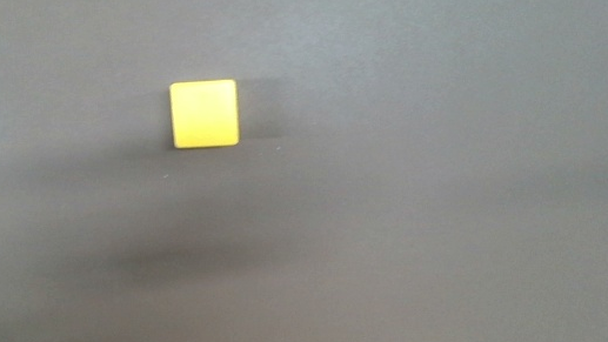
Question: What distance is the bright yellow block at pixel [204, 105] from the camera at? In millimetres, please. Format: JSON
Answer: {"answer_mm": 356}

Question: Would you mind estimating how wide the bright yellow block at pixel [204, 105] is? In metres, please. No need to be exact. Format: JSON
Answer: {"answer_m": 0.05}

